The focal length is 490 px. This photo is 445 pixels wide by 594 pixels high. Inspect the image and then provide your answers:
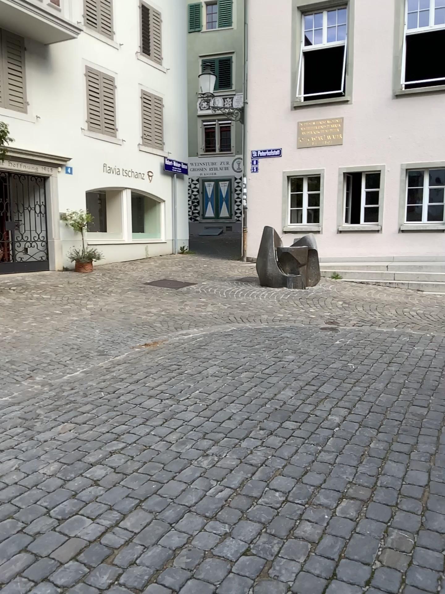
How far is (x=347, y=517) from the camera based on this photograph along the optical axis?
7.70ft

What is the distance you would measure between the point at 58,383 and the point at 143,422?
1207 mm

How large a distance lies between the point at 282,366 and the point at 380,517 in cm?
244

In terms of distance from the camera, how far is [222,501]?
247cm

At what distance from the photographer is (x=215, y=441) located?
10.3 ft

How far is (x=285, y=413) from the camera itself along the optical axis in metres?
3.61

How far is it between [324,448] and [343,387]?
1.20m

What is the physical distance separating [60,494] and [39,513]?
0.17m

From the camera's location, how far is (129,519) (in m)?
2.31

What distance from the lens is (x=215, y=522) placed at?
230 cm

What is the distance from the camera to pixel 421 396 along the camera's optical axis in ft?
12.9

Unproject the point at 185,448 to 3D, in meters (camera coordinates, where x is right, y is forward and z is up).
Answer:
(-0.24, 3.06, -0.95)

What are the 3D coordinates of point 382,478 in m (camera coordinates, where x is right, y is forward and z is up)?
(0.87, 2.70, -1.00)

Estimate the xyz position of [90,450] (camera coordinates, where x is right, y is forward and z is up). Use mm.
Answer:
(-818, 3029, -951)

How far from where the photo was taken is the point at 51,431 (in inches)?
130

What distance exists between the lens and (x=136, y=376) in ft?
14.6
